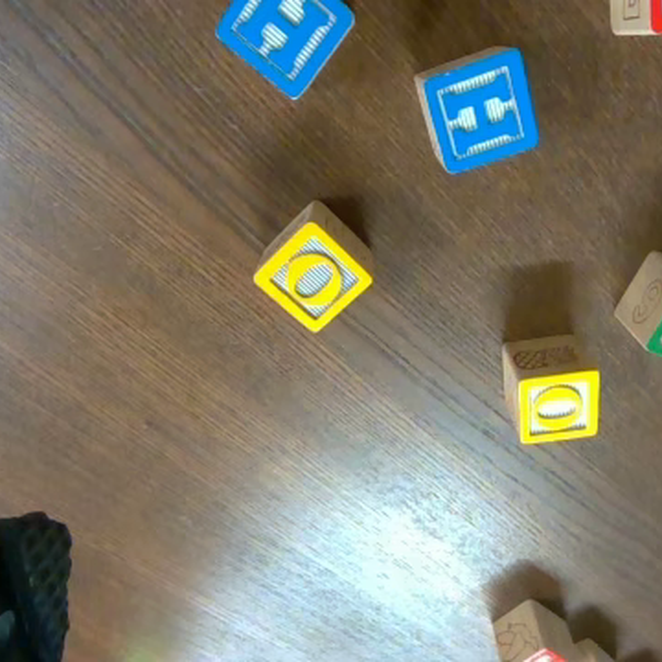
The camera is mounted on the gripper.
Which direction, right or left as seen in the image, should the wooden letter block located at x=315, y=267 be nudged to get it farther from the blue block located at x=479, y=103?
Left
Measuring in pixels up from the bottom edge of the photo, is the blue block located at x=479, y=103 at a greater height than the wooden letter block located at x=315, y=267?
Yes
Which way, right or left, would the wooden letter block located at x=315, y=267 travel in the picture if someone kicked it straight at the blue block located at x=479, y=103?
Right
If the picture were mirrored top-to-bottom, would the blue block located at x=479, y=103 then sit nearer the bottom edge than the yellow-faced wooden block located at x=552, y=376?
Yes
